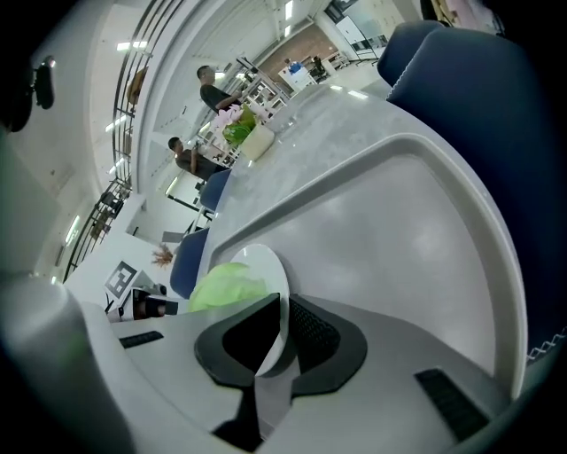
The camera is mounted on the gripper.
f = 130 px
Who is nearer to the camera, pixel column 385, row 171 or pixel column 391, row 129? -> Between pixel column 385, row 171 and pixel column 391, row 129, the one that comes first in depth is pixel column 385, row 171.
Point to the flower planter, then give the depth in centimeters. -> column 252, row 136, 37.4 cm
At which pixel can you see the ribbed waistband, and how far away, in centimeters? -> I don't see the ribbed waistband anywhere in the frame.
